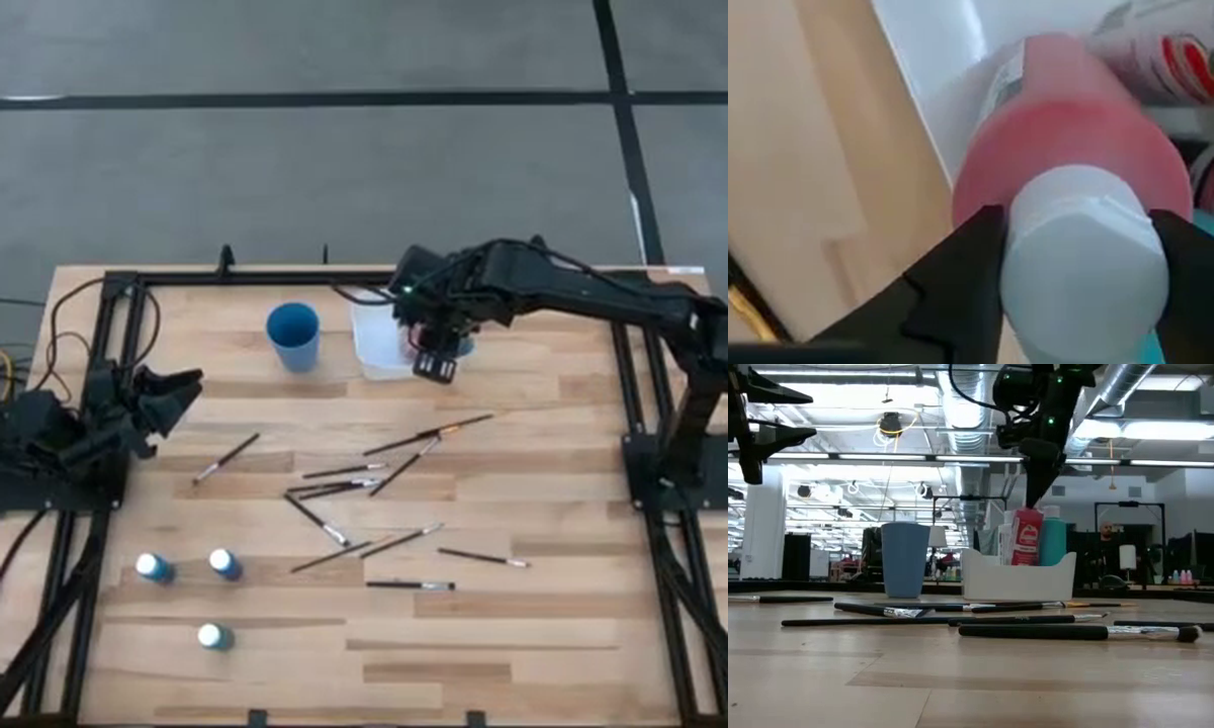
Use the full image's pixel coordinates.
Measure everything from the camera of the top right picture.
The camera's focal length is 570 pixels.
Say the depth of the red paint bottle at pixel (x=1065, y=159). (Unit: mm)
108 mm
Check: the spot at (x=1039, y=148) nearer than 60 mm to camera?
no
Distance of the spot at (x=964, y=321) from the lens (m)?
0.068 m
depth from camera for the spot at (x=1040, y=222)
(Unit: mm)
88 mm
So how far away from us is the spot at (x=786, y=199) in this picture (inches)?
10.1 in
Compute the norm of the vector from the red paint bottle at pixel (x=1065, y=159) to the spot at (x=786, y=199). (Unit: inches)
7.0 in
